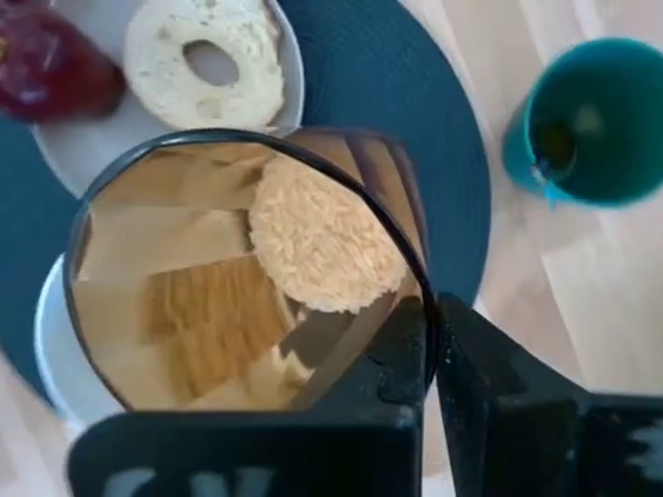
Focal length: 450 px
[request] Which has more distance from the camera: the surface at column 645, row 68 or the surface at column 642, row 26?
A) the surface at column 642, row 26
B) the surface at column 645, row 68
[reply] A) the surface at column 642, row 26
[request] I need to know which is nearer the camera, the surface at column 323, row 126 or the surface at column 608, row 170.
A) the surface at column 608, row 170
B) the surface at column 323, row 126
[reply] A) the surface at column 608, row 170
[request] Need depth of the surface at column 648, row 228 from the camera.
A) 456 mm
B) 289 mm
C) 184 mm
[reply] B) 289 mm
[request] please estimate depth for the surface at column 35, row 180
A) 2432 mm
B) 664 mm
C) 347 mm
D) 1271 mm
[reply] C) 347 mm
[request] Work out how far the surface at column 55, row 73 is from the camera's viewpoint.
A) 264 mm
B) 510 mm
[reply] A) 264 mm
